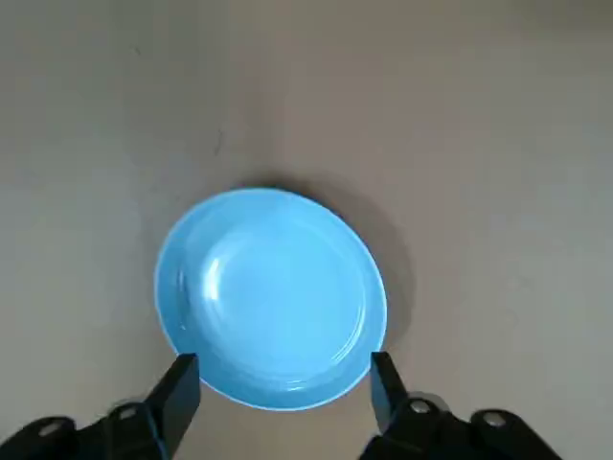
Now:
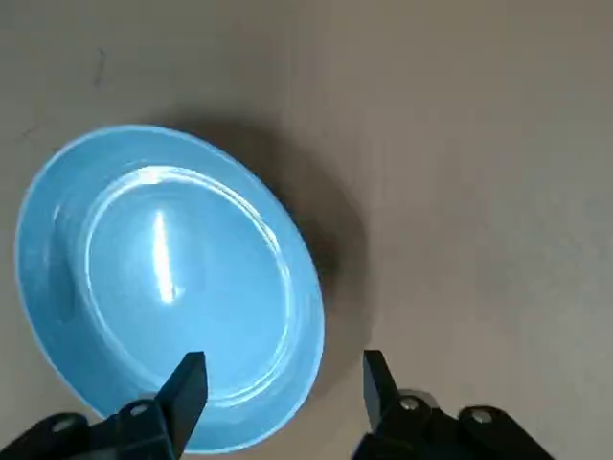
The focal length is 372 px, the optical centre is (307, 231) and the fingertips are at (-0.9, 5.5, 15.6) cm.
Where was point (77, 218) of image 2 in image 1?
[199, 251]
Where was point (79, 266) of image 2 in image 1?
[195, 284]
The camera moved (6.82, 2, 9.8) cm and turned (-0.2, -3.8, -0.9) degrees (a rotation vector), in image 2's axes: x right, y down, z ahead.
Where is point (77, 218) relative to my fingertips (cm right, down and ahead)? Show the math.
Same point in image 1: (199, 251)
Lens distortion: small
With the camera's turn undone = (199, 251) rotated by (0.2, 3.8, 0.9) degrees = (225, 248)
Disparity in x = 225 - 77 = 148 px
Pixels from centre = 225 - 307 = -82 px
Depth = (focal length · move right - pixels from centre · move ahead) / disparity = (372 · 6.82 - (-82) · 9.8) / 148 = (2537.04 - (-803.6)) / 148 = 3340.64 / 148 = 22.6 cm
Right of the camera ≈ -14.2 cm
Down from the camera ≈ -0.8 cm
From the fingertips = (right, down, depth) - fingertips = (-14.2, -0.8, 22.6) - (-0.9, 5.5, 15.6) = (-13.3, -6.3, 7.0) cm
If I closed now, would that point be between the fingertips? no
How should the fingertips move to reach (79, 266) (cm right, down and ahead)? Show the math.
Same point in image 1: (195, 284)
Lens distortion: small
With the camera's turn undone = (195, 284) rotated by (0.2, 3.8, 0.9) degrees = (221, 280)
Disparity in x = 221 - 79 = 142 px
Pixels from centre = 221 - 307 = -86 px
Depth = (focal length · move right - pixels from centre · move ahead) / disparity = (372 · 6.82 - (-86) · 9.8) / 142 = (2537.04 - (-842.8)) / 142 = 3379.84 / 142 = 23.8 cm
Right of the camera ≈ -14.8 cm
Down from the camera ≈ 2.3 cm
From the fingertips = (right, down, depth) - fingertips = (-14.8, 2.3, 23.8) - (-0.9, 5.5, 15.6) = (-13.9, -3.2, 8.2) cm
If I closed now, would that point be between the fingertips? no
